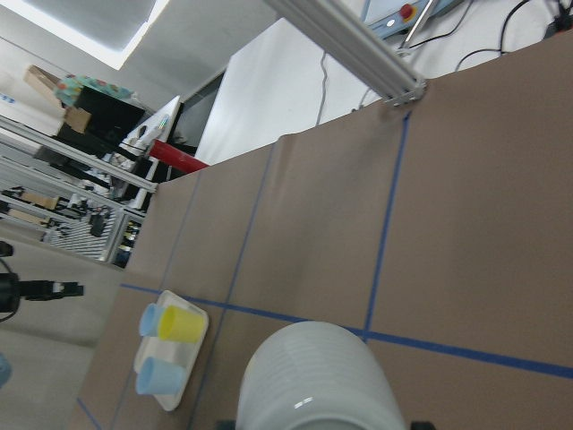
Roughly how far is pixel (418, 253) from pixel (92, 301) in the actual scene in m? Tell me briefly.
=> Roughly 1.81 metres in a straight line.
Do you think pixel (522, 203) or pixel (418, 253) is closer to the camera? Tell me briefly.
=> Should be pixel (522, 203).
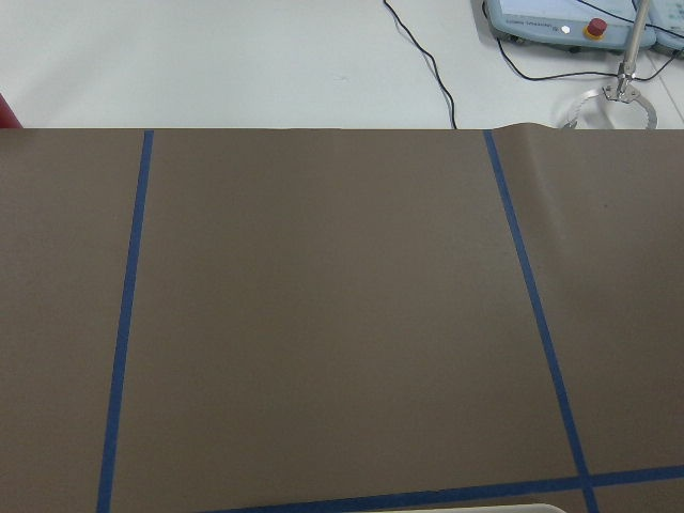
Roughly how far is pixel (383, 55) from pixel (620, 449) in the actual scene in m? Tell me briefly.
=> Roughly 0.65 metres in a straight line.
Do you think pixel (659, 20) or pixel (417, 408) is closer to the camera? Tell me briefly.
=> Should be pixel (417, 408).
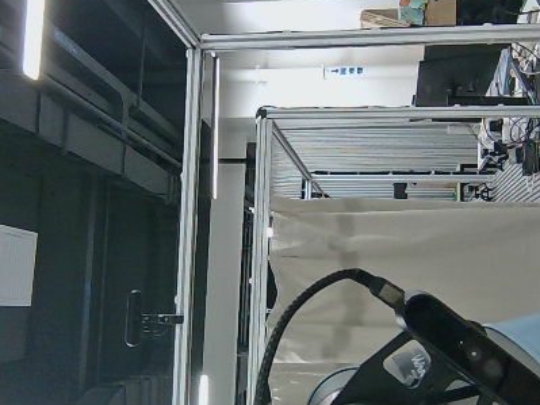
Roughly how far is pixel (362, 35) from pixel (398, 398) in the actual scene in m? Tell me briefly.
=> Roughly 1.20 metres in a straight line.
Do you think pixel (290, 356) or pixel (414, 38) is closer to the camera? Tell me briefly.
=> Should be pixel (414, 38).
